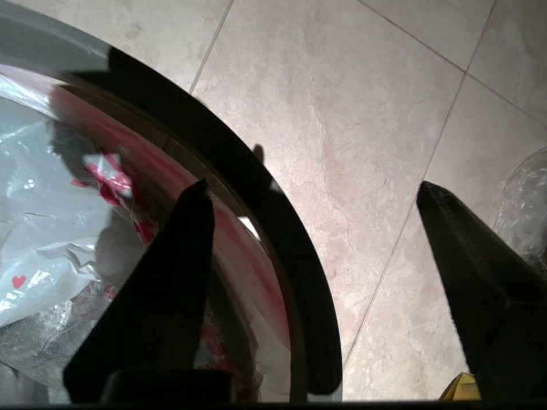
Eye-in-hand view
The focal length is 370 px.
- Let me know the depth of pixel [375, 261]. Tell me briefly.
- About 45.7 cm from the camera.
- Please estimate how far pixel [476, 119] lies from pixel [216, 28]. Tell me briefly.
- It's about 35.2 cm.
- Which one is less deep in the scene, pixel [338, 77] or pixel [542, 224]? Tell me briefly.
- Looks like pixel [338, 77].
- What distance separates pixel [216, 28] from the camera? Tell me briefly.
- The depth is 38.5 cm.
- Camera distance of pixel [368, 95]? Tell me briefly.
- 43.6 cm, roughly.
